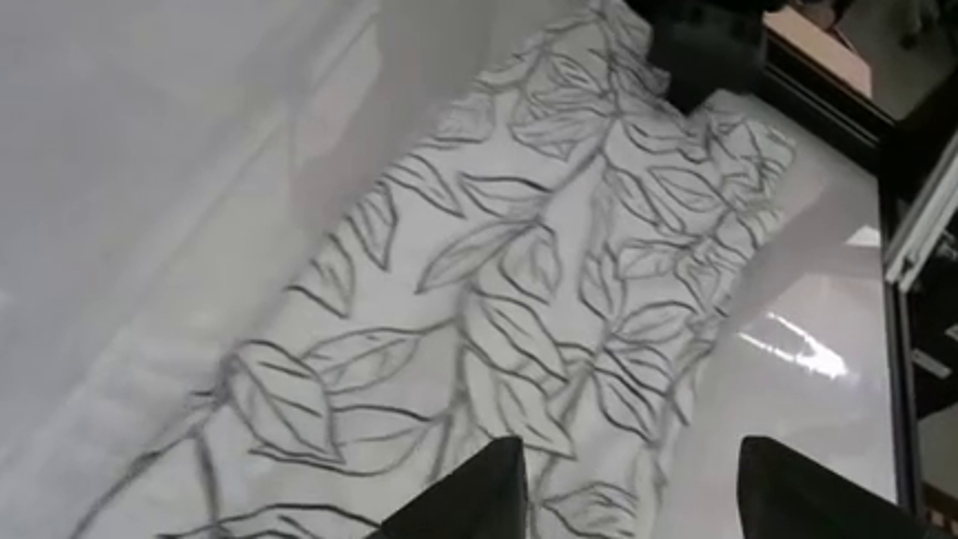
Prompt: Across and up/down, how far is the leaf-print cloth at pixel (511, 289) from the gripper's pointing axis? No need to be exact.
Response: The gripper should go 0.03 metres left and 0.02 metres down.

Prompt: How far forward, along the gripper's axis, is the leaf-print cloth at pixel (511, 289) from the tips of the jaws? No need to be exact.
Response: 0.19 metres forward.

